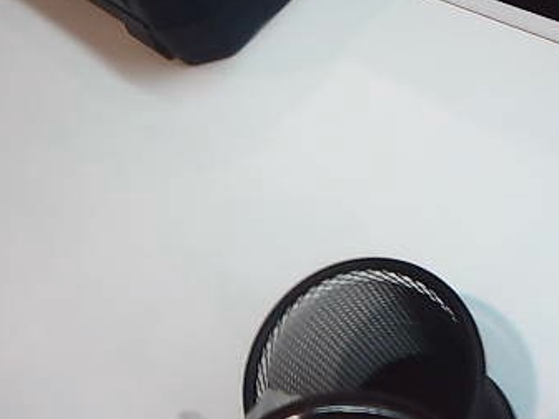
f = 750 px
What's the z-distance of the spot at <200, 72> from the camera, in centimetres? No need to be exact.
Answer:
Depth: 56 centimetres.
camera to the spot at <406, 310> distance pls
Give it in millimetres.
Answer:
Estimated at 325 millimetres.
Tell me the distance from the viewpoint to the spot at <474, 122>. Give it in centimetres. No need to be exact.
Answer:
It's about 44 centimetres away.
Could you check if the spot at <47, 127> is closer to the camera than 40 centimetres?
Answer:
no
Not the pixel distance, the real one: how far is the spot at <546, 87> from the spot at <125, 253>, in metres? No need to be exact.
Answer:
About 0.28 metres.
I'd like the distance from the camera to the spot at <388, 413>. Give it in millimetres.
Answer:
106 millimetres or so.
